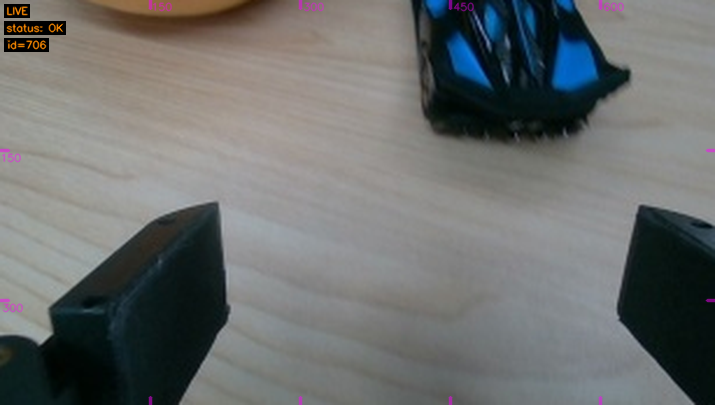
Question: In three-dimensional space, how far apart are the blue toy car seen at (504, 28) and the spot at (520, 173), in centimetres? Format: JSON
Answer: {"result_cm": 5.3}

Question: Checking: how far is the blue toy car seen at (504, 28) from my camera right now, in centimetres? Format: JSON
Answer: {"result_cm": 18.4}

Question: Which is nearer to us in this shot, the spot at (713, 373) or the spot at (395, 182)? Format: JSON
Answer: {"result": "spot at (713, 373)"}

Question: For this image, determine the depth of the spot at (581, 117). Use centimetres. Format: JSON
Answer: {"result_cm": 17.7}

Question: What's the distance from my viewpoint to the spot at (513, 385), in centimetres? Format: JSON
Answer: {"result_cm": 14.8}

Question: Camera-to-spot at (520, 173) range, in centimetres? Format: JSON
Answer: {"result_cm": 18.8}

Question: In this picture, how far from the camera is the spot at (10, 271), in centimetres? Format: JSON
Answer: {"result_cm": 17.0}

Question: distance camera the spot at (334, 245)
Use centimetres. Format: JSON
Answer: {"result_cm": 17.3}

